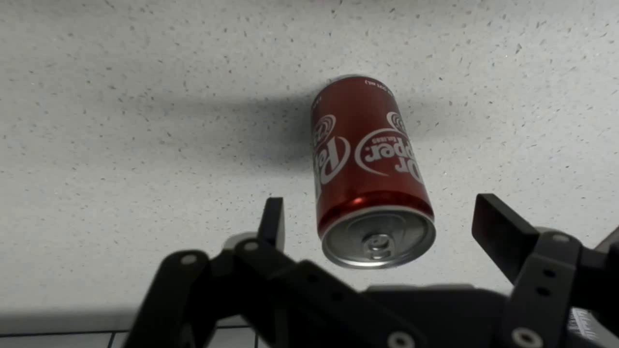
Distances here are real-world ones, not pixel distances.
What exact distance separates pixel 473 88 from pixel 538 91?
0.045 metres

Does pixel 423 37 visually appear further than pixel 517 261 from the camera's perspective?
Yes

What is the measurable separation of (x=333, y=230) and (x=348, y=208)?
13 millimetres

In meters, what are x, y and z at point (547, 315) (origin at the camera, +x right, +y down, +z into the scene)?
(0.050, 0.031, 0.075)

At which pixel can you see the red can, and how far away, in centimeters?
(362, 145), 17.4 centimeters

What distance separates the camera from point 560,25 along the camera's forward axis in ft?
0.664

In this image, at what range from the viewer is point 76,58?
0.670 feet

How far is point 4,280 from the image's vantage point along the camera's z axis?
38.4 centimetres

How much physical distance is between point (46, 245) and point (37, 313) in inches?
7.08

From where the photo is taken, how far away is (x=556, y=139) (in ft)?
0.881

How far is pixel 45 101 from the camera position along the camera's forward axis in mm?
224

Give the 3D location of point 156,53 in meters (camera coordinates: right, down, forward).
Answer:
(-0.090, -0.067, 0.205)

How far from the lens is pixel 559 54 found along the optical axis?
0.708 feet

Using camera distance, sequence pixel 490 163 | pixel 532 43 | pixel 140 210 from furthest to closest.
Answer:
pixel 140 210 → pixel 490 163 → pixel 532 43

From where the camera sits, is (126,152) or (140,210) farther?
(140,210)

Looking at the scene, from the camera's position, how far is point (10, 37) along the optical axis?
194 mm

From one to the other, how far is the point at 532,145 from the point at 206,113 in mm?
243

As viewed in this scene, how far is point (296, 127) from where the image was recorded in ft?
0.817
